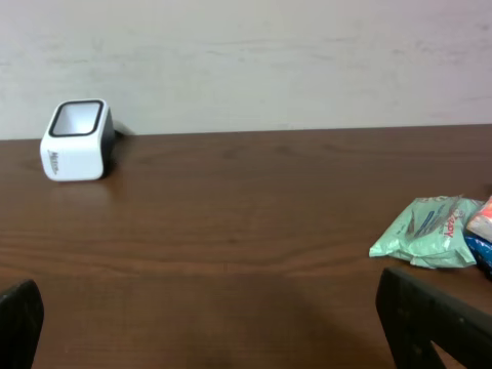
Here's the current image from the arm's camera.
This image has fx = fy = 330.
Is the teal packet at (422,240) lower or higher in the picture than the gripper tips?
The teal packet at (422,240) is higher in the picture.
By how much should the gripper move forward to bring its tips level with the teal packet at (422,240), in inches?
Close to 7.4 inches.
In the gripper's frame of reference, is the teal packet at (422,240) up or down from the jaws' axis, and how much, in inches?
Go 4.2 inches down.
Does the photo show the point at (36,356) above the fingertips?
No.
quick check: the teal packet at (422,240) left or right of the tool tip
From what I can see, right.
